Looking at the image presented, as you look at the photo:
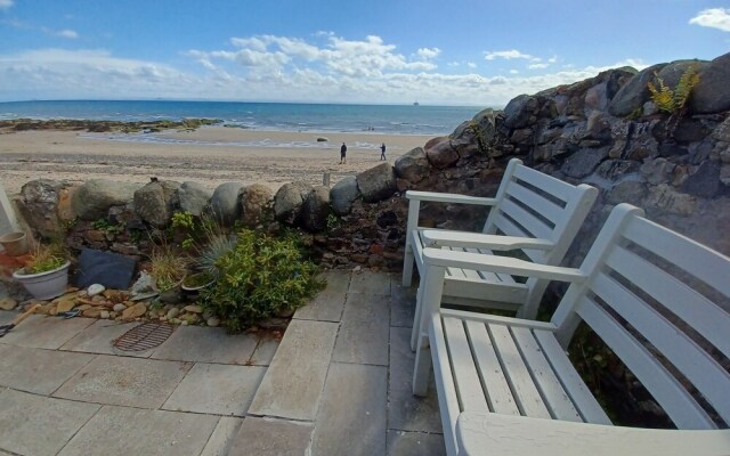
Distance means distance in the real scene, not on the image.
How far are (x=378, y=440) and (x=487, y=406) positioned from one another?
66 centimetres

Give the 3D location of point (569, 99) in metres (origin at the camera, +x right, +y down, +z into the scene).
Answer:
(1.50, -0.94, 2.53)

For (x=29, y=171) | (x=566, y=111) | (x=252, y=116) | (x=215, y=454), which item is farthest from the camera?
(x=252, y=116)

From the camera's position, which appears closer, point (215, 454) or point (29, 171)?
point (215, 454)

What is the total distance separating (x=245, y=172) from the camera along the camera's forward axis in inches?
448

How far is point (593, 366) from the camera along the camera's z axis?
1.78 meters

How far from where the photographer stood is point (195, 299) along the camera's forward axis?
108 inches

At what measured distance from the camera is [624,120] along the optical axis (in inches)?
80.9

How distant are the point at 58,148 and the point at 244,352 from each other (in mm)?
19364

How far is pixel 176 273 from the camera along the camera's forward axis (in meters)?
2.87

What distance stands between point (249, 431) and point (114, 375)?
3.49ft

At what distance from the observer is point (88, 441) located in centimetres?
164

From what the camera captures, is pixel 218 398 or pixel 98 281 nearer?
pixel 218 398

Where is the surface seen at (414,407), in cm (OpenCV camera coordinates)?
(25, 91, 174)

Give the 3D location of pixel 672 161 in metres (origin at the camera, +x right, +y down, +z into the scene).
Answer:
(1.55, -0.34, 1.74)

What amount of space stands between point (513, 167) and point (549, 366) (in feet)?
5.09

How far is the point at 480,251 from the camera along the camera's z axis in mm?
2436

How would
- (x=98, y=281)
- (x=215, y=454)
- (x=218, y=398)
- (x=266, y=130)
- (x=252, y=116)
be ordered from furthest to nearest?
(x=252, y=116), (x=266, y=130), (x=98, y=281), (x=218, y=398), (x=215, y=454)

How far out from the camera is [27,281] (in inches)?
108

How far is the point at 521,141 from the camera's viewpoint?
2.80m

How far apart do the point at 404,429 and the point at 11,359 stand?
8.12ft

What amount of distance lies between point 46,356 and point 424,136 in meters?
25.3

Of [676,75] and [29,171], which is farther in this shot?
[29,171]
